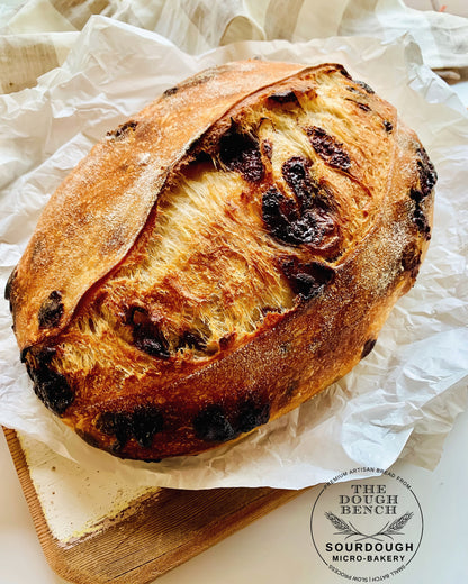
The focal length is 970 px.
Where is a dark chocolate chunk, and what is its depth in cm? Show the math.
Position in the image: (296, 217)
Edge pixels: (262, 198), (331, 234)
Apparent size = √((331 − 262)² + (234 − 198)²) = 78 px
Actual size ≈ 3.8 cm
Distance from the camera = focal length × actual size ÷ apparent size = 970 × 3.8 ÷ 78 = 47.3 cm
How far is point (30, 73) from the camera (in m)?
0.62
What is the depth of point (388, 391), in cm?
52.1
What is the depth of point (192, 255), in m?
0.47
